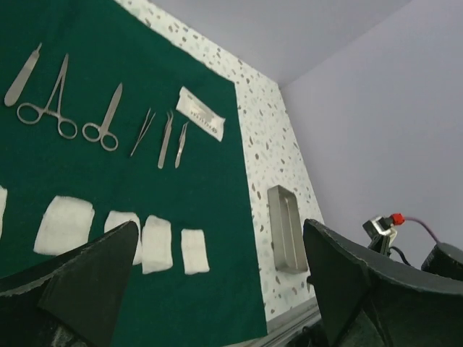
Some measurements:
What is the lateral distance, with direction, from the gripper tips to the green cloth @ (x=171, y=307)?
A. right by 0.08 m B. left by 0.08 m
B
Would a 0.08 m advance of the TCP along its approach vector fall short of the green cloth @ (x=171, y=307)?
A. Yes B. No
B
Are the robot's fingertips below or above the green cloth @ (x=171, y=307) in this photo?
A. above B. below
A
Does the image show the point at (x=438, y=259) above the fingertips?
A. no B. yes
A
